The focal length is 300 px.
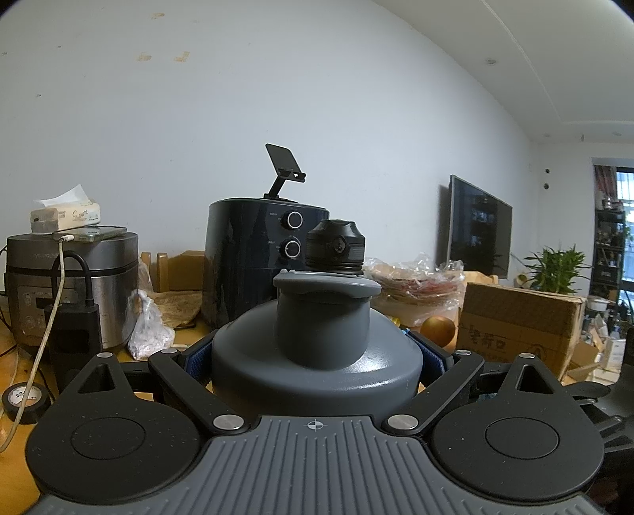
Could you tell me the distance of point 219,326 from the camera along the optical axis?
23.40 inches

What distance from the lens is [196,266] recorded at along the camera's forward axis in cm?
86.1

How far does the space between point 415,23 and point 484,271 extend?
1.707 meters

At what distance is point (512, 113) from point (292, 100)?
2321mm

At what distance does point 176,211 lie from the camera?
2.851ft

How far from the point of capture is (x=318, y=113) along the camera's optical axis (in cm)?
109.5

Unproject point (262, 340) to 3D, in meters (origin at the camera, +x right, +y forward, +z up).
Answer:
(-0.018, 0.096, -0.025)

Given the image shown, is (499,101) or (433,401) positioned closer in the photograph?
(433,401)

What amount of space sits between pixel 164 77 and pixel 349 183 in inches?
33.83

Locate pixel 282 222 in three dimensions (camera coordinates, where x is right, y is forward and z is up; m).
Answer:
(-0.063, 0.567, 0.086)

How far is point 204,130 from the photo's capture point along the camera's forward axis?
0.876 metres

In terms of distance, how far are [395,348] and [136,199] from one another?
946 millimetres

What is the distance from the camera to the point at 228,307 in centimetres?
57.7

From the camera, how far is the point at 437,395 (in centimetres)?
7.2

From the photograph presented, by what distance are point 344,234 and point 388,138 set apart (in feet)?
3.871

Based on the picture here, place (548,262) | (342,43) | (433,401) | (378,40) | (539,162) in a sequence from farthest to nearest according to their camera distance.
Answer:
(539,162)
(548,262)
(378,40)
(342,43)
(433,401)

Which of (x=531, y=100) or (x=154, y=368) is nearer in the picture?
(x=154, y=368)

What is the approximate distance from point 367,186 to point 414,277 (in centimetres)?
71.7

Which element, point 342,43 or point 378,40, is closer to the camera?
point 342,43

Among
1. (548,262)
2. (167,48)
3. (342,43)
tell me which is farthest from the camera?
(548,262)

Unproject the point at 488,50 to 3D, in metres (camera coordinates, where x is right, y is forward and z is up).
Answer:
(1.184, 1.335, 1.480)

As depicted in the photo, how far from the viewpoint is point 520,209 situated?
228.3 cm

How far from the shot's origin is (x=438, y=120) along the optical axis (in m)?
1.494
